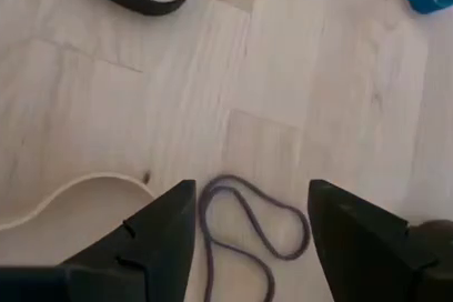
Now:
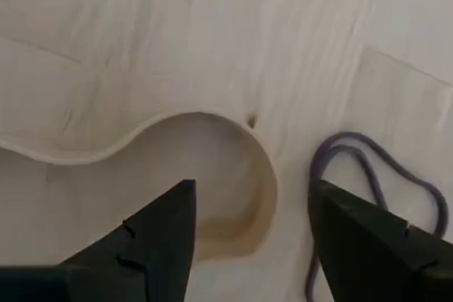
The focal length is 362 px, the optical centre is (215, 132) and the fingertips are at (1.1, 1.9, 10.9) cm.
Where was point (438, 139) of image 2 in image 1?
[295, 172]
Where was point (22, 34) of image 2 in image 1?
out of view
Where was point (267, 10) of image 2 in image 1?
[151, 90]
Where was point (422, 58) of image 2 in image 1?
[276, 112]
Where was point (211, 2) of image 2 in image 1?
[106, 88]
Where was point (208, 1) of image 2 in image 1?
[103, 87]
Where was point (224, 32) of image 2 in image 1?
[119, 111]
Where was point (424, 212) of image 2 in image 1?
[292, 230]
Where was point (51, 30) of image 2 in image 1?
out of view
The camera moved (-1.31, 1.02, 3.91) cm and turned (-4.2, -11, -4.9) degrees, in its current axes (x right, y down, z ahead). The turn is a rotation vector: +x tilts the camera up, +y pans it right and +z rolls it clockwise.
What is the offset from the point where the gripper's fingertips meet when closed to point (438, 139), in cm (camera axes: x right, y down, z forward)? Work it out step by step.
Match in image 1: (295, 172)
Lens distortion: small
Without the rotation = (295, 172) rotated by (4.2, 11, 4.9) degrees = (368, 157)
Disparity in x = 368 - 438 = -70 px
Pixels from centre = 368 - 215 = 153 px
Depth = (focal length * move right - pixels from centre * move ahead) / disparity = (362 * (-1.31) - 153 * 3.91) / (-70) = (-474.22 - 598.23) / (-70) = -1072.45 / (-70) = 15.3 cm
Right of the camera = (x - centre x) * depth / focal length = (438 - 215) * 15.3 / 362 = 9.4 cm
Down from the camera = (y - centre y) * depth / focal length = (139 - 132) * 15.3 / 362 = 0.3 cm
From the fingertips = (right, down, depth) - fingertips = (9.4, 0.3, 15.3) - (1.1, 1.9, 10.9) = (8.3, -1.6, 4.4) cm
Would the fingertips close on that exact spot? no
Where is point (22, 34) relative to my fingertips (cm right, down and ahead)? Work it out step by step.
Match in image 1: out of view, so can't triangulate
Depth ≈ 10.6 cm
Right of the camera = (x - centre x) * depth / focal length = (22 - 215) * 10.6 / 362 = -5.7 cm
Down from the camera = (y - centre y) * depth / focal length = (34 - 132) * 10.6 / 362 = -2.9 cm
From the fingertips = (right, down, depth) - fingertips = (-5.7, -2.9, 10.6) - (1.1, 1.9, 10.9) = (-6.8, -4.8, -0.3) cm
Would the fingertips close on that exact spot? no
